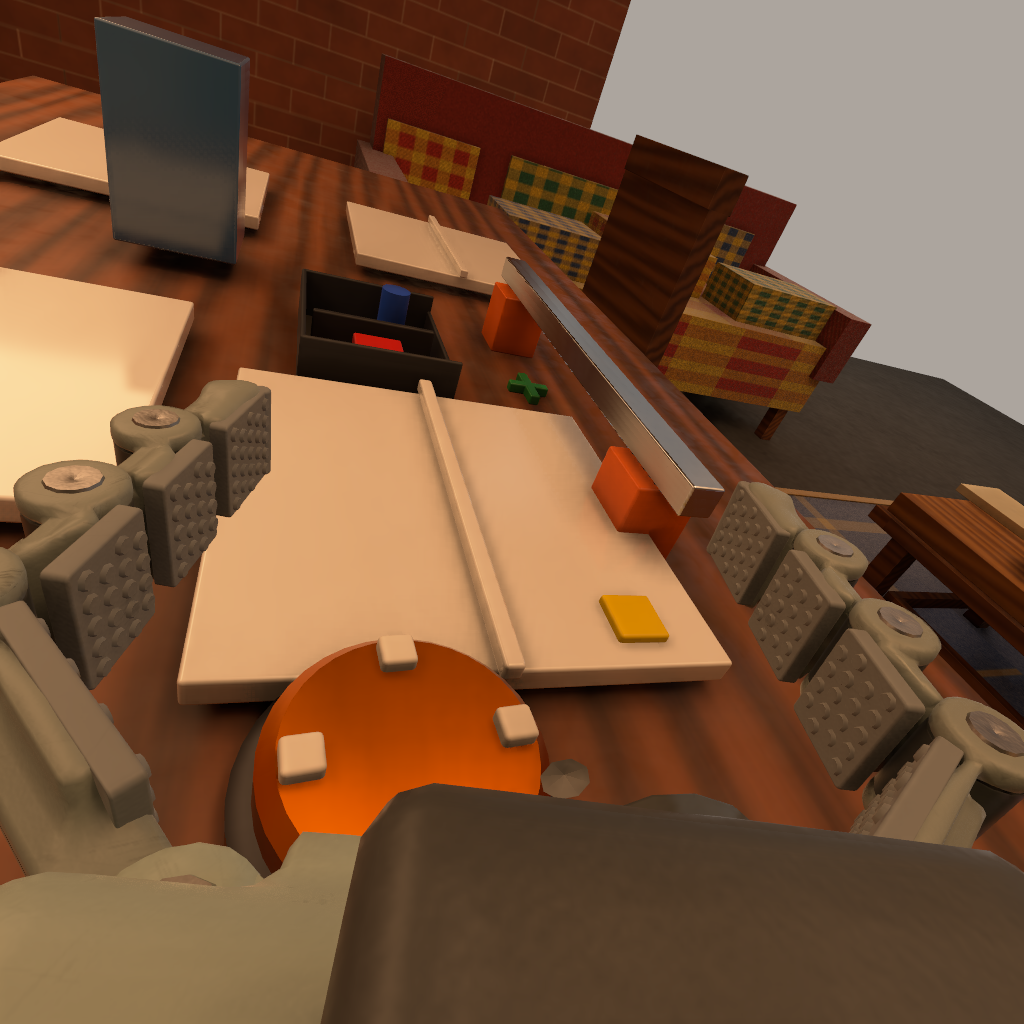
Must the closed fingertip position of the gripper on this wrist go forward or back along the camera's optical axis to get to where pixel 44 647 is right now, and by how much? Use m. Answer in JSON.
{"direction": "back", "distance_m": 0.083}

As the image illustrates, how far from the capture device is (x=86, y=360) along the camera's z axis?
357 millimetres

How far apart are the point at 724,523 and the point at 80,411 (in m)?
0.34

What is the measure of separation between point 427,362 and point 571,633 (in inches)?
10.42

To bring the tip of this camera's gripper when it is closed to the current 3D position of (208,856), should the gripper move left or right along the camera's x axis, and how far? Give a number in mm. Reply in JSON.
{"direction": "left", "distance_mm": 25}

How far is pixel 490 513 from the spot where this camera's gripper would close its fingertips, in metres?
0.21

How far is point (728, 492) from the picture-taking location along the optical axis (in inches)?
20.99

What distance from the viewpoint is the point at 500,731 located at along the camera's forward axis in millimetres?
216

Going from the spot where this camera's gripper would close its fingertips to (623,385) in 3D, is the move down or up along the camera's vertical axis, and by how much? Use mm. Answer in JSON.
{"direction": "up", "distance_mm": 83}

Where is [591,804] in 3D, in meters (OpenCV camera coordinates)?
(0.003, 0.013, 0.025)

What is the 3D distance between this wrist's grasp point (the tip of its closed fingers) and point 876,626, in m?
0.09

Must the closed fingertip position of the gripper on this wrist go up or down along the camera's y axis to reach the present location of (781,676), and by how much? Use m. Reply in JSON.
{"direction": "down", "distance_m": 0.043}

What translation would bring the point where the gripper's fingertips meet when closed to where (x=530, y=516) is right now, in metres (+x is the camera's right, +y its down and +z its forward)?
(0.013, 0.012, 0.215)

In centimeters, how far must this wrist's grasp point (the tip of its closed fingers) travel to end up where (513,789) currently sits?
11.8

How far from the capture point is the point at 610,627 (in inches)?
12.02

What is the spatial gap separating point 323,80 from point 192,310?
2.80 metres

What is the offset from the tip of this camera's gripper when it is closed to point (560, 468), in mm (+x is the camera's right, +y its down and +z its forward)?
(36, -22, 275)

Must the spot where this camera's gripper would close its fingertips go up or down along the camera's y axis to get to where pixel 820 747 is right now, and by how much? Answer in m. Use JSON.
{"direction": "down", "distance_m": 0.052}

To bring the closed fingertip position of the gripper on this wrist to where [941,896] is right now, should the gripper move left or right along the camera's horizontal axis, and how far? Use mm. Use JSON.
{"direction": "right", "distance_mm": 19}

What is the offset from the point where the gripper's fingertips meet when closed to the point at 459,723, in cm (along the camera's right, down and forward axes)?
(-1.8, 8.8, 6.8)
